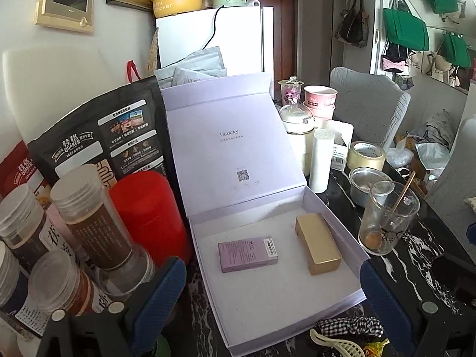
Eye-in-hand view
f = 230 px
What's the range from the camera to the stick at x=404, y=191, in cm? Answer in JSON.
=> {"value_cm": 33.8}
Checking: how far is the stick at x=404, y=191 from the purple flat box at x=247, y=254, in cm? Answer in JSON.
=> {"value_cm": 27.6}
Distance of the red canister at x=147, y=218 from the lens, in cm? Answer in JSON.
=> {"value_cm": 25.8}
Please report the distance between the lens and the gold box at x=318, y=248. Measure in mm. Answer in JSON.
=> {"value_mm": 336}
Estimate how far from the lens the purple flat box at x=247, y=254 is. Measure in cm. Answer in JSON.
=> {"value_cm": 35.4}
